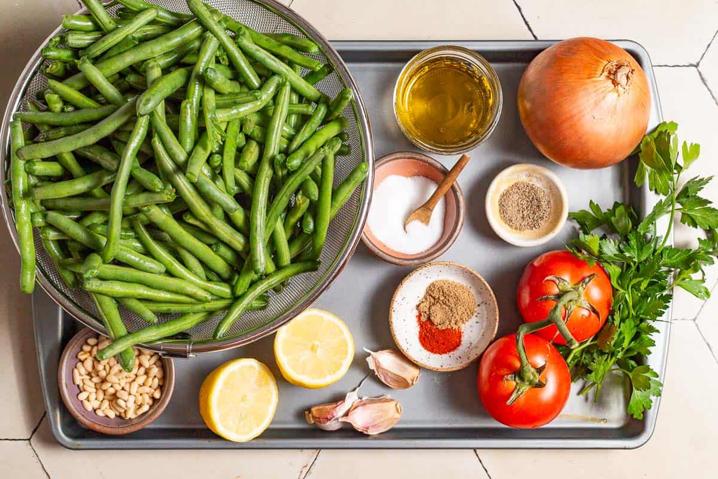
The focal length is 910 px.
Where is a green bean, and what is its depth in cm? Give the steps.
Location: (265, 180)
Edge pixels: (255, 272), (285, 82)
Size in pixels = sqrt((285 - 255)^2 + (272 - 82)^2) = 192 px
Actual size ≈ 11.3 cm
Depth = focal length * actual size / size in pixels = 910 * 11.3 / 192 = 53.6 cm
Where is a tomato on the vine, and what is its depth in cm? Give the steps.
Location: (534, 396)
Edge pixels: (481, 357), (564, 405)
Size in pixels = sqrt((564 - 481)^2 + (405 - 357)^2) = 96 px
Actual size ≈ 6.3 cm
Depth = focal length * actual size / size in pixels = 910 * 6.3 / 96 = 59.7 cm
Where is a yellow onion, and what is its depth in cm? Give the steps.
Location: (585, 103)
Edge pixels: (529, 64), (639, 141)
Size in pixels = sqrt((639 - 529)^2 + (141 - 64)^2) = 134 px
Actual size ≈ 8.8 cm
Depth = focal length * actual size / size in pixels = 910 * 8.8 / 134 = 59.8 cm
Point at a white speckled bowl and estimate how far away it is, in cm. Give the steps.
Location: (469, 330)
Edge pixels: (392, 303), (495, 330)
Size in pixels = sqrt((495 - 392)^2 + (330 - 303)^2) = 106 px
Actual size ≈ 7.4 cm
Depth = focal length * actual size / size in pixels = 910 * 7.4 / 106 = 63.5 cm
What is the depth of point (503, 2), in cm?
66.1
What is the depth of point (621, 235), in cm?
62.9
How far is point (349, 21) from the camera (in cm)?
65.6
